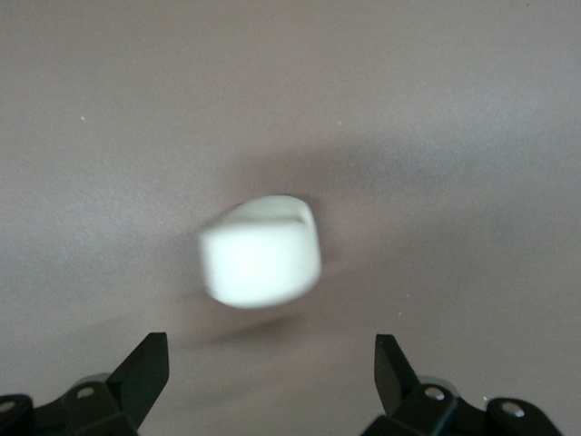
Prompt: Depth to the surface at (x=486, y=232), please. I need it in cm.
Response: About 21.1cm.

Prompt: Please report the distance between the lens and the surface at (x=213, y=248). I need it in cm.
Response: About 16.3cm.

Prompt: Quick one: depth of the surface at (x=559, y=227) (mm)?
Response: About 215mm.

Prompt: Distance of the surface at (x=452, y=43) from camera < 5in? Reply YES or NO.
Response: NO.

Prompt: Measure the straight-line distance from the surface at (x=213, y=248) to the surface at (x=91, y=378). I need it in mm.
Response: About 109mm.

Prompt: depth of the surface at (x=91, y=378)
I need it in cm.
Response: About 19.2cm.

